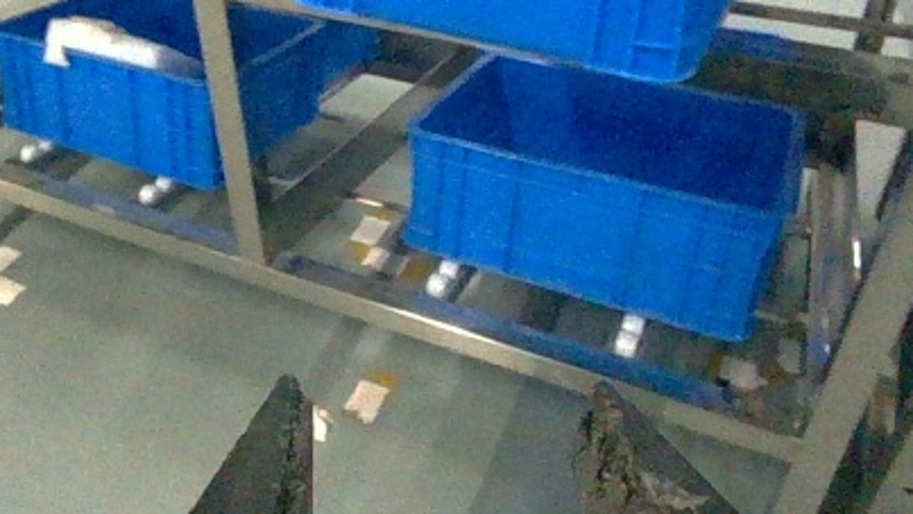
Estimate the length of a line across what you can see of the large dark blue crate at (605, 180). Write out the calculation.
Physical size ≈ 41.7 cm
Endpoints: (416, 124), (779, 232)
Size in pixels = √((779 − 416)² + (232 − 124)²) = 379 px
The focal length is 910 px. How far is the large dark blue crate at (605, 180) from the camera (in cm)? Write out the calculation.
Distance from the camera = focal length × physical size / size in pixels = 910 × 41.7 / 379 = 100.1 cm
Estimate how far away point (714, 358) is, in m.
1.302
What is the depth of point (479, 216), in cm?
107.8
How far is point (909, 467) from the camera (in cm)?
88.7
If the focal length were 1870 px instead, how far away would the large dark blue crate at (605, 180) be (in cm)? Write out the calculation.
Distance from the camera = focal length × physical size / size in pixels = 1870 × 41.7 / 379 = 205.7 cm
